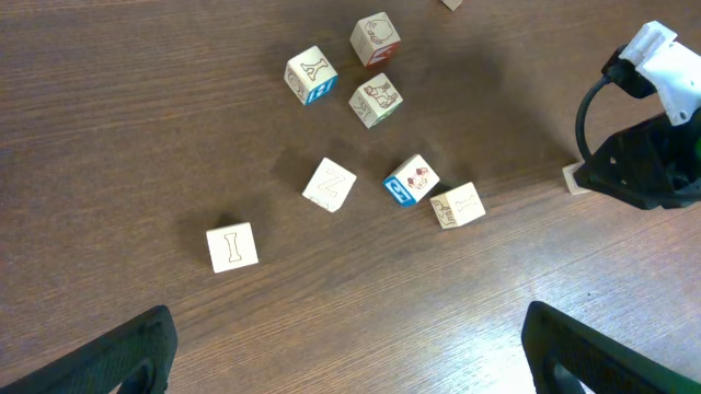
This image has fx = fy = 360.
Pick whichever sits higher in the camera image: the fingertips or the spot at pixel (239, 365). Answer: The fingertips.
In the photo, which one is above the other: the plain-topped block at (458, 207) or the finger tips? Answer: The plain-topped block at (458, 207).
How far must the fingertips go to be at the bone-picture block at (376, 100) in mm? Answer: About 235 millimeters.
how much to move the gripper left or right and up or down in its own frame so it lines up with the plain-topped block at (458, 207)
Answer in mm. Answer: Right by 91 millimeters and down by 67 millimeters.
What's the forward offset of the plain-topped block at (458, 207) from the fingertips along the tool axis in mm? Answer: About 196 millimeters.
